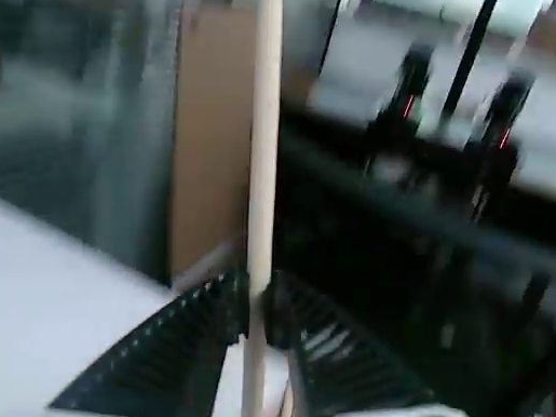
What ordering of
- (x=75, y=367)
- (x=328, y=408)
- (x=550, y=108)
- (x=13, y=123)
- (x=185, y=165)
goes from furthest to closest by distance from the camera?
(x=550, y=108) → (x=185, y=165) → (x=13, y=123) → (x=75, y=367) → (x=328, y=408)

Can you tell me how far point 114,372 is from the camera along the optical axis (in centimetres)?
9.1

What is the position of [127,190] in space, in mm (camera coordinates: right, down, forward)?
(-386, -46, 1251)

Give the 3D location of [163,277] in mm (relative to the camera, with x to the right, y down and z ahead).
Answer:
(-351, 210, 1498)

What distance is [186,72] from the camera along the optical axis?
46.08 inches

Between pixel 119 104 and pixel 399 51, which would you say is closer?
pixel 119 104

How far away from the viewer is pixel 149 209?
4.422ft

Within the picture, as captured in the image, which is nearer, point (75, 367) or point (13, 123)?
point (75, 367)

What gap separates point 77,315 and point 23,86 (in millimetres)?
594

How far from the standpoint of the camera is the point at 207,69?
123.9cm

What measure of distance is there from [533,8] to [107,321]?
2071 millimetres

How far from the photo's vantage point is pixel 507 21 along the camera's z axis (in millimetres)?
1987

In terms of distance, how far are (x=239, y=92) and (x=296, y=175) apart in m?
0.876

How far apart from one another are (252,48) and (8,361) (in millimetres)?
1118

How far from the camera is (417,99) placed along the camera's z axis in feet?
4.095

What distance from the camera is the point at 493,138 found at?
46.43 inches

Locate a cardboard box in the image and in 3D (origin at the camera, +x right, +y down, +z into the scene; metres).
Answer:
(204,136), at (-0.201, -0.196, 1.325)

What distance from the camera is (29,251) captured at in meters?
0.602
